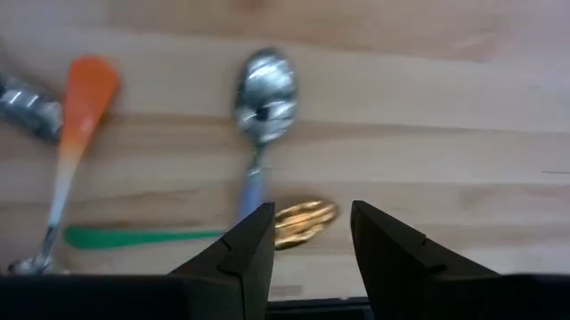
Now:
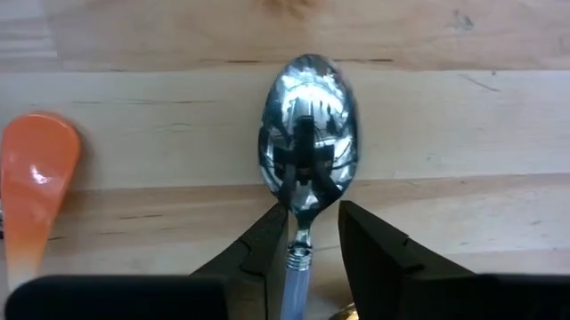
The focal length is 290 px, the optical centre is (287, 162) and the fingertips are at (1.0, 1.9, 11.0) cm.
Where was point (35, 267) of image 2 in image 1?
[75, 165]
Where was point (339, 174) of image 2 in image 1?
[285, 123]
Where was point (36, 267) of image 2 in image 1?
[76, 165]
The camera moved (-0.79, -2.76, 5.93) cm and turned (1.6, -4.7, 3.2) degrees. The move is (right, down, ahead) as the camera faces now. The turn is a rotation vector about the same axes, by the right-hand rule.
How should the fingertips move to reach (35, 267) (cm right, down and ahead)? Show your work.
Match in image 1: (75, 165)
Lens distortion: small
With the camera's turn undone = (75, 165) rotated by (-1.6, 4.7, -3.2) degrees = (110, 183)
Parallax in y = 183 - 267 = -84 px
Pixels from centre = 183 - 162 = 21 px
Depth = (focal length * move down - pixels from centre * move ahead) / parallax = (290 * (-2.76) - 21 * 5.93) / (-84) = (-800.4 - 124.53) / (-84) = -924.93 / (-84) = 11.0 cm
Right of the camera = (x - centre x) * depth / focal length = (35 - 287) * 11.0 / 290 = -9.6 cm
Down from the camera = (y - centre y) * depth / focal length = (267 - 162) * 11.0 / 290 = 4.0 cm
From the fingertips = (right, down, depth) - fingertips = (-9.6, 4.0, 11.0) - (1.0, 1.9, 11.0) = (-10.6, 2.1, 0.0) cm
Between the fingers? no
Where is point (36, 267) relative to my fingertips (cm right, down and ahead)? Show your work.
Match in image 1: (76, 165)
Lens distortion: small
With the camera's turn undone = (76, 165) rotated by (-1.6, 4.7, -3.2) degrees = (111, 183)
Parallax in y = 183 - 267 = -84 px
Pixels from centre = 183 - 162 = 21 px
Depth = (focal length * move down - pixels from centre * move ahead) / parallax = (290 * (-2.76) - 21 * 5.93) / (-84) = (-800.4 - 124.53) / (-84) = -924.93 / (-84) = 11.0 cm
Right of the camera ~ -9.7 cm
Down from the camera ~ 4.0 cm
From the fingertips = (right, down, depth) - fingertips = (-9.7, 4.0, 11.0) - (1.0, 1.9, 11.0) = (-10.7, 2.1, 0.0) cm
Between the fingers? no
